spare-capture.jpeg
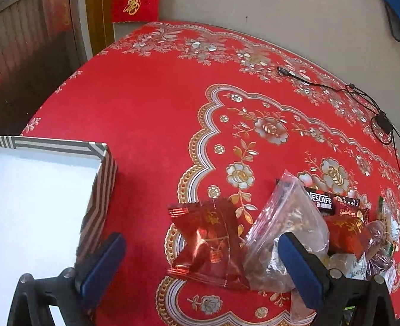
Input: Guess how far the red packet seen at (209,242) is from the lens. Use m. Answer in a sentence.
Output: The distance from the camera to the red packet seen at (209,242) is 0.093 meters.
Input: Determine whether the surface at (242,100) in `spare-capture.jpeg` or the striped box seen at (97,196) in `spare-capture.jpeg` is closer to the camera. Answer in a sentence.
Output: In the comparison between the surface at (242,100) in `spare-capture.jpeg` and the striped box seen at (97,196) in `spare-capture.jpeg`, the closer to the camera is the striped box seen at (97,196) in `spare-capture.jpeg`.
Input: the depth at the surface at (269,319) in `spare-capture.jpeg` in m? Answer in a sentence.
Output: The depth of the surface at (269,319) in `spare-capture.jpeg` is 0.099 meters.
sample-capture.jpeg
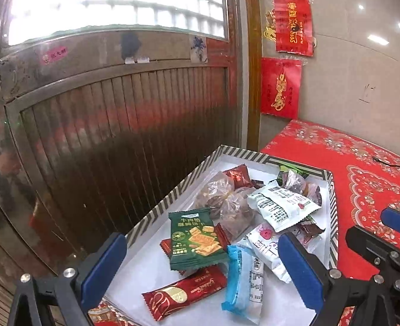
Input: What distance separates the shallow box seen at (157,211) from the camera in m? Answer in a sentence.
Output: The shallow box seen at (157,211) is at a depth of 0.220 meters.
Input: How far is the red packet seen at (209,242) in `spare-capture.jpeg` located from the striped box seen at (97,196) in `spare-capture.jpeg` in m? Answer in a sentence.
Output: The segment joining the red packet seen at (209,242) in `spare-capture.jpeg` and the striped box seen at (97,196) in `spare-capture.jpeg` has a length of 0.077 meters.
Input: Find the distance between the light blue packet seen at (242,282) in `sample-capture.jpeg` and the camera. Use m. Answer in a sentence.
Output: The depth of the light blue packet seen at (242,282) in `sample-capture.jpeg` is 0.134 meters.
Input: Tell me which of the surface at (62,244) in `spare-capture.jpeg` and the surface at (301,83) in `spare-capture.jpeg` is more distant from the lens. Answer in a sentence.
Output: For the surface at (62,244) in `spare-capture.jpeg` versus the surface at (301,83) in `spare-capture.jpeg`, the deeper object is the surface at (301,83) in `spare-capture.jpeg`.
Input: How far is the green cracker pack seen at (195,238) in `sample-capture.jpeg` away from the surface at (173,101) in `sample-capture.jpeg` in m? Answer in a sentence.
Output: The direct distance between the green cracker pack seen at (195,238) in `sample-capture.jpeg` and the surface at (173,101) in `sample-capture.jpeg` works out to 0.347 meters.
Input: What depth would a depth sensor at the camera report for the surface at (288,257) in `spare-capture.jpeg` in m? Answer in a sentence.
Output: The scene depth at the surface at (288,257) in `spare-capture.jpeg` is 0.087 meters.
